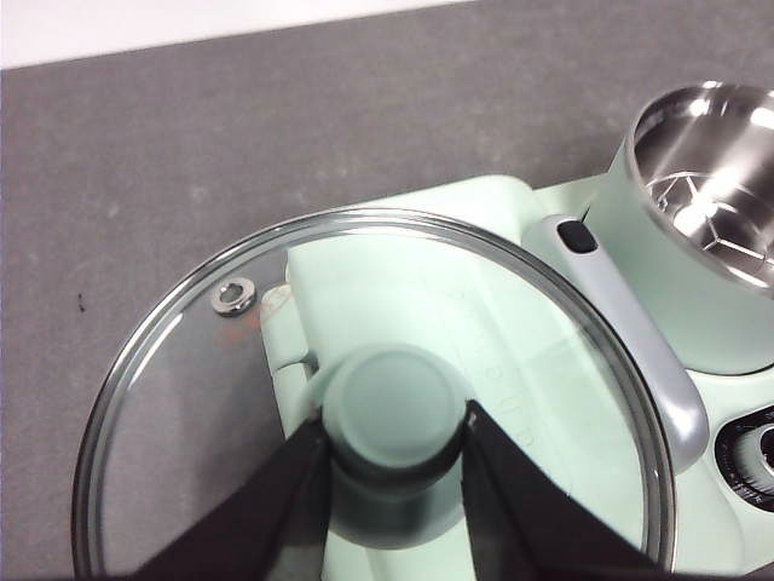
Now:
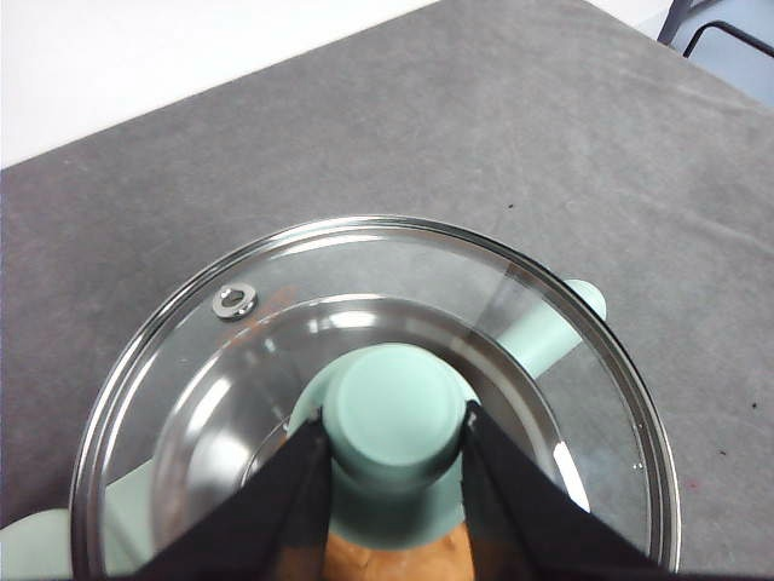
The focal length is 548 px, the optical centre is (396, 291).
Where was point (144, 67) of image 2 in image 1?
out of view
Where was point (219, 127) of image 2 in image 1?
[576, 17]
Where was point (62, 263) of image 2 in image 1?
[458, 79]
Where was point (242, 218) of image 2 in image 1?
[589, 82]
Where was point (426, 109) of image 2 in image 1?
[754, 42]
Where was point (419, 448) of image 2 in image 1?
moved
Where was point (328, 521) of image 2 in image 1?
on the gripper
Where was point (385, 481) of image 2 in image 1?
moved
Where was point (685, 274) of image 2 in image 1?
out of view
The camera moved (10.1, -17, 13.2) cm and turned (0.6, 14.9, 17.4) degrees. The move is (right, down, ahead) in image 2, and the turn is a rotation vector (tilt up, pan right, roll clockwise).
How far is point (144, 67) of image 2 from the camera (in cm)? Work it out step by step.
Match in image 1: out of view, so can't triangulate
Estimated depth ≈ 47.9 cm
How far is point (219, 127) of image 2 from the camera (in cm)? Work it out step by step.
Match in image 1: (576, 17)
Lens distortion: small
Without the rotation = (576, 17) rotated by (-0.6, -14.9, -17.4) degrees = (344, 13)
Disparity in x = 344 - 219 = 125 px
Pixels from centre = 344 - 396 = -52 px
Depth = (focal length × move right - pixels from centre × move ahead) / disparity = (548 × 10.1 - (-52) × 13.2) / 125 = (5534.8 - (-686.4)) / 125 = 6221.2 / 125 = 49.8 cm
